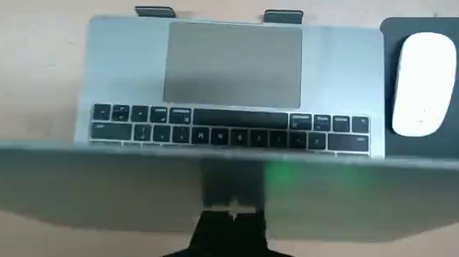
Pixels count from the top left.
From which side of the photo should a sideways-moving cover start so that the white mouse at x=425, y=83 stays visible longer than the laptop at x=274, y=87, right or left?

left

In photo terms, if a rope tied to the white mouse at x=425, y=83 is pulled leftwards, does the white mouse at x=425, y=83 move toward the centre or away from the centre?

toward the centre

